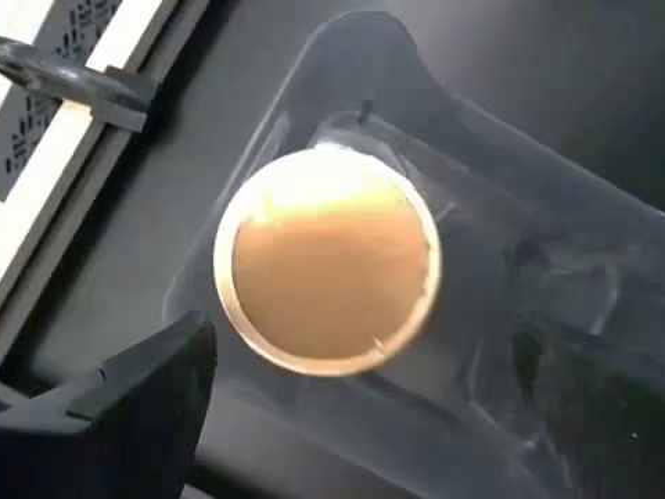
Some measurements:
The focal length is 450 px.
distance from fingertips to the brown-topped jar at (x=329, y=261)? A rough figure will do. 0.02 m
